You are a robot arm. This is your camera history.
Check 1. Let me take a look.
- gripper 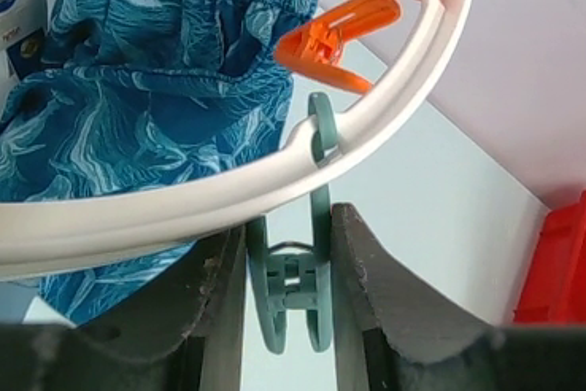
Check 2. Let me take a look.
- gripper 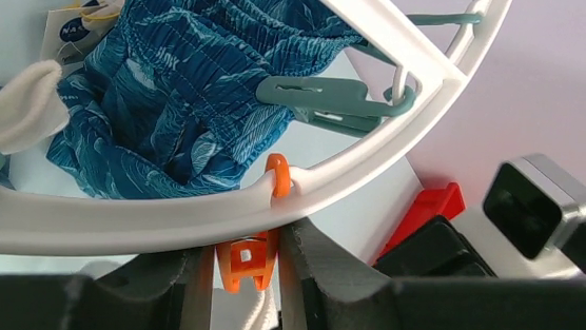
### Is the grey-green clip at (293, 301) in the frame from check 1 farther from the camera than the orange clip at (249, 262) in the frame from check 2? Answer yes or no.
yes

